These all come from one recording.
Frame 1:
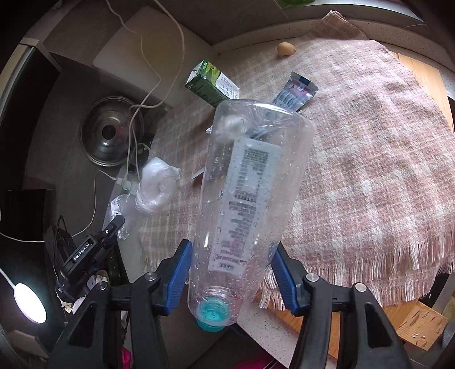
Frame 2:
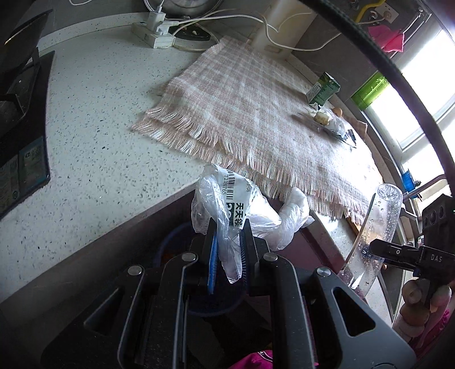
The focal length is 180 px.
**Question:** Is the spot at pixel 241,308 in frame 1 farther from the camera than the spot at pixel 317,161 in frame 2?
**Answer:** no

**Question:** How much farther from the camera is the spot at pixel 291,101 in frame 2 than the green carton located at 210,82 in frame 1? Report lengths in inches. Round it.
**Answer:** 5 inches

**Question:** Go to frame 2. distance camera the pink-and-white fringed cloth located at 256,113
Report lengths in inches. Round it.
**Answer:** 11 inches

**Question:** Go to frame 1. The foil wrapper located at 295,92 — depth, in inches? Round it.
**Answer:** 8 inches

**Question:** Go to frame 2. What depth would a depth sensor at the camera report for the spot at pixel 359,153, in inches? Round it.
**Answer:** 17 inches

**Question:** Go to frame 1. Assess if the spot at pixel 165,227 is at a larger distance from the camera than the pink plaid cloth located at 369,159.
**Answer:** yes

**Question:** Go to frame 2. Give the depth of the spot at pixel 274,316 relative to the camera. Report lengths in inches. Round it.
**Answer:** 2 inches

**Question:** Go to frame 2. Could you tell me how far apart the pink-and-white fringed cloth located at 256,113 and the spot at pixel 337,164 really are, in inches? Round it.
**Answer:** 8 inches

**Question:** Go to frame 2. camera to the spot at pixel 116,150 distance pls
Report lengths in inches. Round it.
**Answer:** 6 inches

